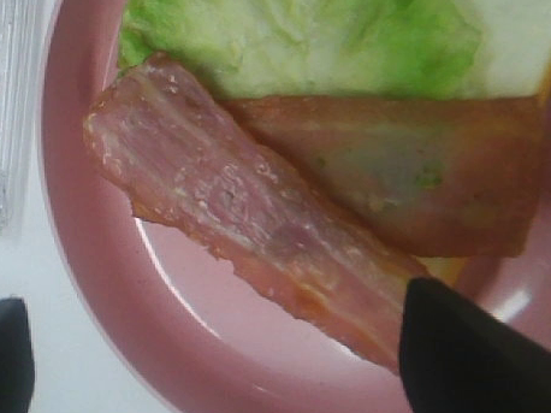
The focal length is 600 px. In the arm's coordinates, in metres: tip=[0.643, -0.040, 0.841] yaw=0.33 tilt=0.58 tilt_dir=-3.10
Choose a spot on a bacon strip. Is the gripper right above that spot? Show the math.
Bacon strip: pixel (193, 172)
Going straight down, the gripper lands at: (318, 246)
Error right in the image ≈ -0.044 m
Error up in the image ≈ 0.017 m
Image right, in the arm's axes = (cos(yaw), sin(yaw)) = (cos(0.33), sin(0.33)) = (0.946, 0.324)
Image up, in the arm's axes = (-sin(yaw), cos(yaw)) = (-0.324, 0.946)
Move = error right · image right + error up · image up = -0.044 · (0.946, 0.324) + 0.017 · (-0.324, 0.946) = (-0.047, 0.002) m
Target = tip + move = (0.643, -0.040) + (-0.047, 0.002) = (0.596, -0.038) m
Distance to move = √((-0.047)² + 0.002²) = 0.047 m
Lined up (within 0.02 m)? 0.047 ≥ 0.02, so no
